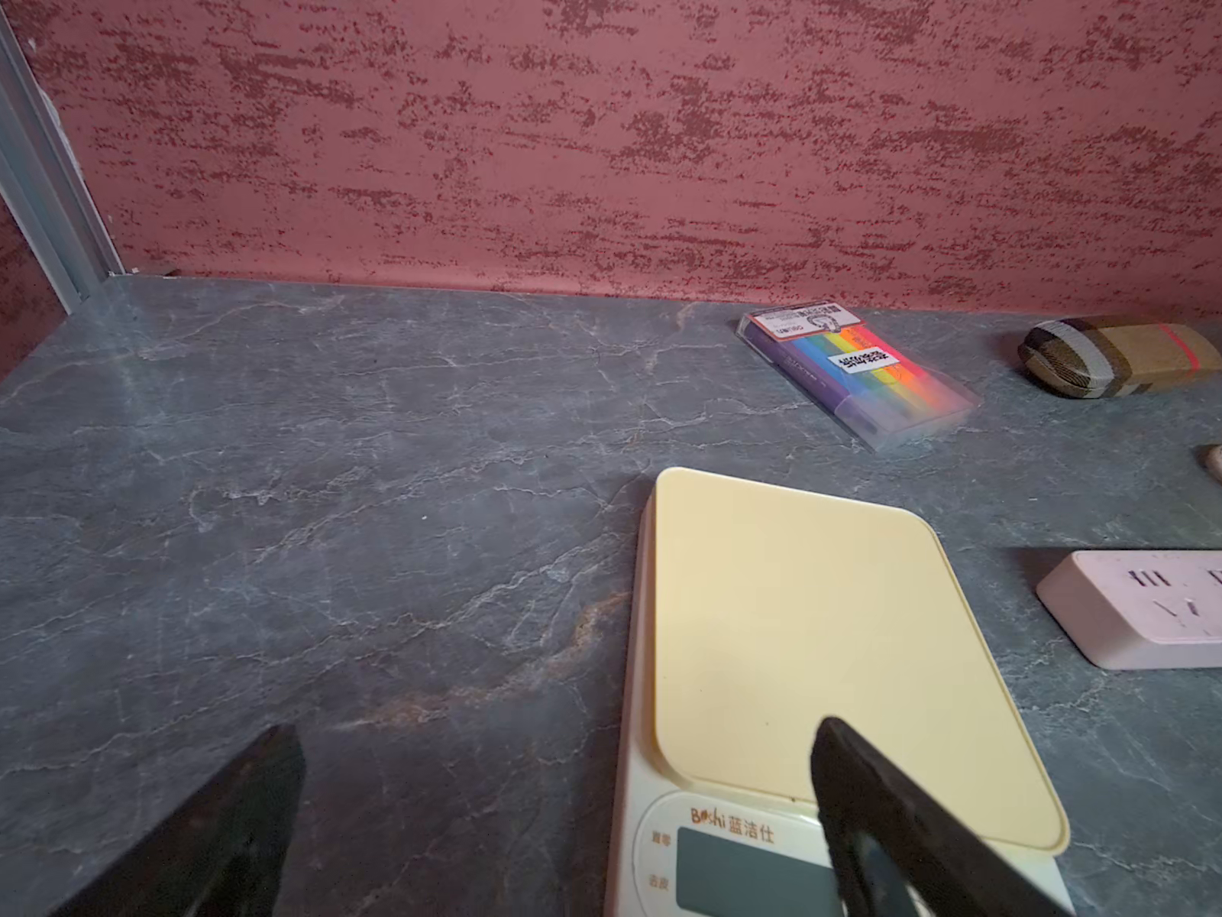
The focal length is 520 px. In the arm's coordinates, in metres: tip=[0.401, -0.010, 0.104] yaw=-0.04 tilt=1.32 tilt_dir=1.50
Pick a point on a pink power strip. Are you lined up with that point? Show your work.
Pink power strip: at (1152, 609)
Going straight down, the gripper lands at: (523, 877)
Offset right in the picture ≈ 0.265 m
Offset up in the picture ≈ 0.086 m
Picture right, in the arm's axes = (cos(yaw), sin(yaw)) = (cos(-0.04), sin(-0.04)) = (0.999, -0.040)
Picture up, in the arm's axes = (-sin(yaw), cos(yaw)) = (0.040, 0.999)
Move = offset right × picture right + offset up × picture up = 0.265 × (0.999, -0.040) + 0.086 × (0.040, 0.999) = (0.268, 0.075) m
Goal = tip + move = (0.401, -0.010) + (0.268, 0.075) = (0.669, 0.065) m
Length of the move = √(0.268² + 0.075²) = 0.278 m
Lined up (within 0.02 m)? 0.278 ≥ 0.02, so no
